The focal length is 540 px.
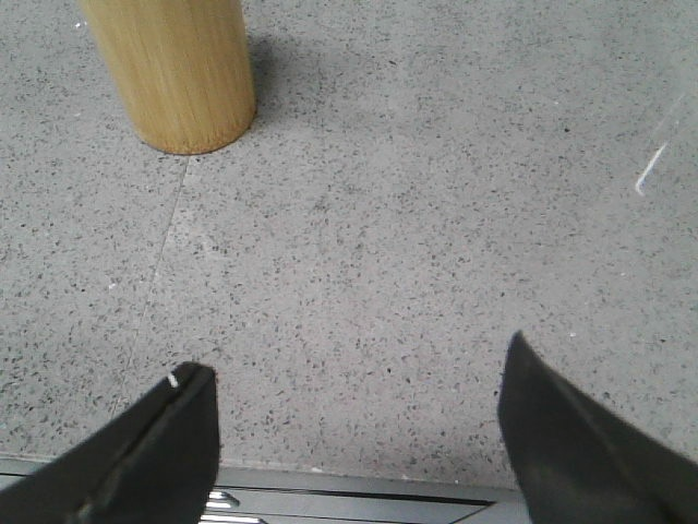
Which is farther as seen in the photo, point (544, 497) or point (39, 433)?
point (39, 433)

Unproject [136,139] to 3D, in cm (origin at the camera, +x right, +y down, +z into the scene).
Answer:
(-13.1, -6.9, 34.0)

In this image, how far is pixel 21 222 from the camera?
0.307m

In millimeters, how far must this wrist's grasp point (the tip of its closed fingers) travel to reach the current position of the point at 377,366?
150

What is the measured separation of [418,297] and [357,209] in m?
0.066

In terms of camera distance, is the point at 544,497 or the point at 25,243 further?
the point at 25,243

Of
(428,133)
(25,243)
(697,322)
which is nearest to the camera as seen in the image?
(697,322)

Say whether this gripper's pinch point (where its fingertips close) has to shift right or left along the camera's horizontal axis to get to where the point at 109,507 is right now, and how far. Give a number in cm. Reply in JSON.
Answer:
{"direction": "left", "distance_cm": 3.3}

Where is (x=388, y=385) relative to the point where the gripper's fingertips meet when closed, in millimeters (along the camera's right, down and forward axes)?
(18, 34, 143)

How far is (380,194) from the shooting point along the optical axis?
1.048 feet

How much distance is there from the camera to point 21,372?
0.261 m

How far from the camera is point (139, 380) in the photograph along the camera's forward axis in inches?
10.23

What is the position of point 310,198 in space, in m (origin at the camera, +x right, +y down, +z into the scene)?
(-0.021, -0.030, 0.318)

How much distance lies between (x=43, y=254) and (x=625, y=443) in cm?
30.1

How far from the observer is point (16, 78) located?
36.9 centimetres

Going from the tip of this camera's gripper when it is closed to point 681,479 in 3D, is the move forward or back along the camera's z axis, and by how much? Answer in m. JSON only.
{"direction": "back", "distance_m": 0.048}

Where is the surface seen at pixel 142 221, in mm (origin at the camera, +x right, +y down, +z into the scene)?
(-116, -16, 308)

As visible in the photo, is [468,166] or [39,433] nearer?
[39,433]

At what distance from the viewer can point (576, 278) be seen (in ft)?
0.954

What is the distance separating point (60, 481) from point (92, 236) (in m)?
0.256

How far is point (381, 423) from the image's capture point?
0.821ft

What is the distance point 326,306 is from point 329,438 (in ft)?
0.217

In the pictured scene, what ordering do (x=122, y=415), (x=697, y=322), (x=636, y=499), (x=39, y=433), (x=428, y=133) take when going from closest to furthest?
(x=636, y=499) → (x=122, y=415) → (x=39, y=433) → (x=697, y=322) → (x=428, y=133)

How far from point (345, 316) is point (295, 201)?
79 millimetres

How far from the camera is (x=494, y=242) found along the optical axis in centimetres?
30.3

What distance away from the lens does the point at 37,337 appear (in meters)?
0.271
